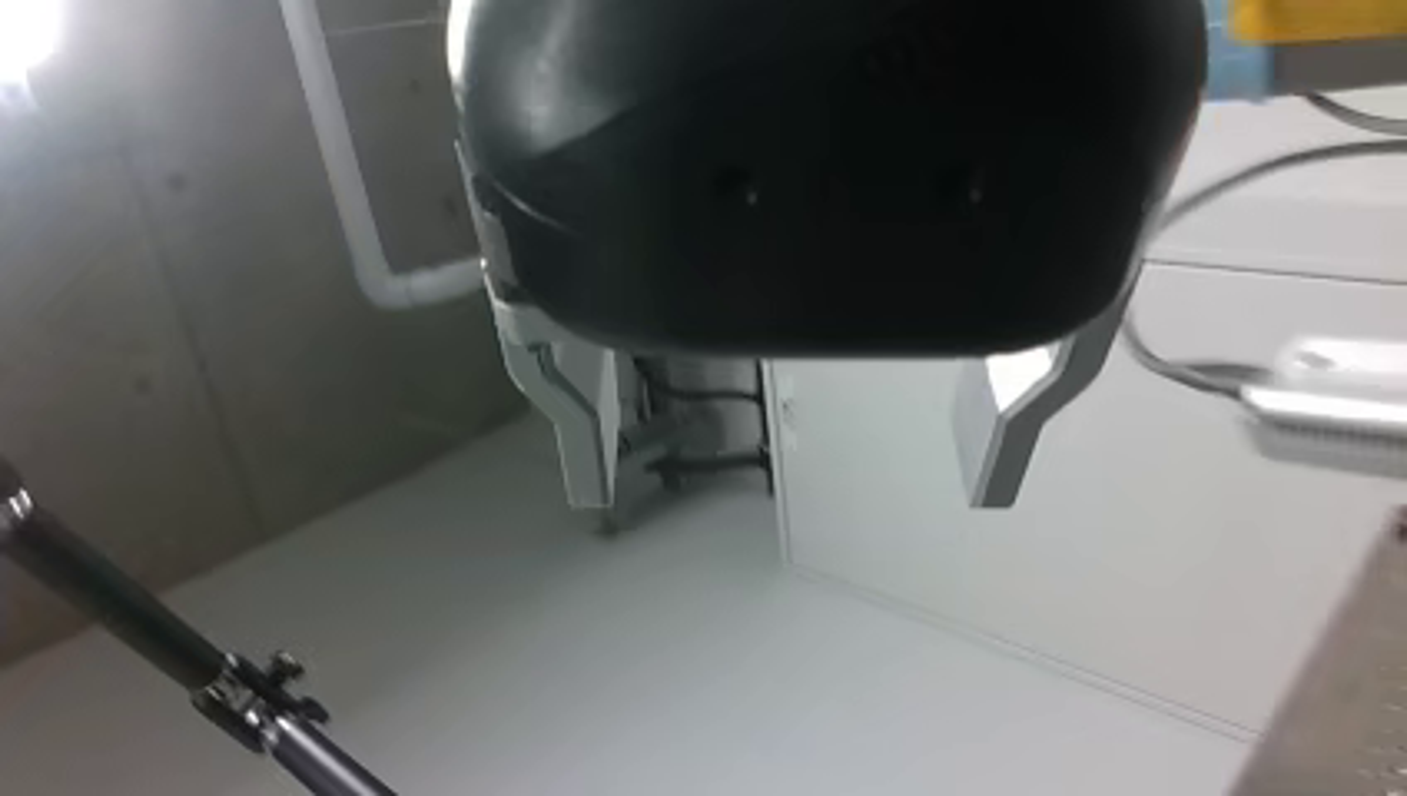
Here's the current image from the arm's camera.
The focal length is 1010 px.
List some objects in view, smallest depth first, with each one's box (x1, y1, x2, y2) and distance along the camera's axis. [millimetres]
1. white cabinet: [770, 179, 1407, 733], 1421 mm
2. white pipe: [282, 0, 484, 308], 1655 mm

